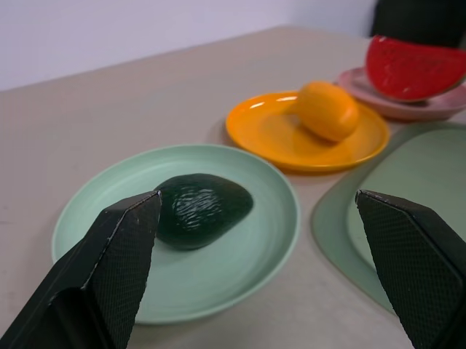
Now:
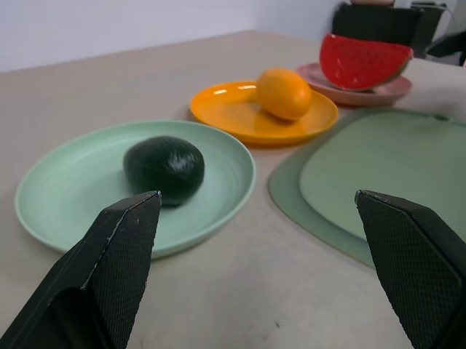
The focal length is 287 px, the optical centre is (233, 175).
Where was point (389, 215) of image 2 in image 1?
on the gripper
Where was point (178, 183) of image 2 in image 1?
[216, 229]
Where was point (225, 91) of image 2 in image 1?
[262, 104]
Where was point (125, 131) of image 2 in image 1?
[159, 156]
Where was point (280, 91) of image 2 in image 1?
[324, 110]
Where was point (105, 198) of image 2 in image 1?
hidden
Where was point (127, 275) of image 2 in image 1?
on the gripper
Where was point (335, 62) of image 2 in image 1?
[384, 71]
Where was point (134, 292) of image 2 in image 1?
on the gripper
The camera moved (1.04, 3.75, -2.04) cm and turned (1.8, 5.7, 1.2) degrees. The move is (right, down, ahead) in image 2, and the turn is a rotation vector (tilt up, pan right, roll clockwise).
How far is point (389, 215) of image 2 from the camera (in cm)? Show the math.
Match in image 1: it moves with the camera, so can't triangulate
Depth by eye ≈ 8.2 cm
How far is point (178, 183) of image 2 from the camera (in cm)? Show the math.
Match in image 1: (216, 229)
Lens distortion: small
With the camera's turn undone = (216, 229) rotated by (-1.8, -5.7, -1.2) degrees = (188, 240)
Shift in y = 240 - 183 = 57 px
Pixels from centre = 240 - 175 = 65 px
Depth = (focal length × move down - pixels from centre × move ahead) / shift = (287 × 3.75 - 65 × (-2.04)) / 57 = (1076.25 - (-132.6)) / 57 = 1208.85 / 57 = 21.2 cm
